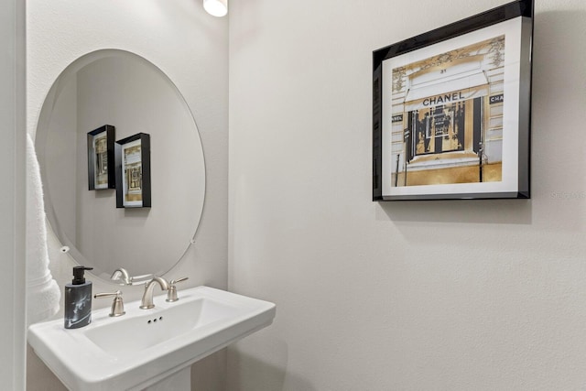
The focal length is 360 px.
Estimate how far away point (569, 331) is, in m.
0.872
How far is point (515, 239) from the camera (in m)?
0.938
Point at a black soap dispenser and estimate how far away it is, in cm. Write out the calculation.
Position in the image: (78, 299)
Edges: (76, 328), (81, 266)
Size in pixels = √((81 - 76)² + (328 - 266)²) = 62 px
Actual size ≈ 17.6 cm
Depth = focal length · actual size / size in pixels = 360 · 17.6 / 62 = 102.2 cm
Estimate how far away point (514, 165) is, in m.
0.911
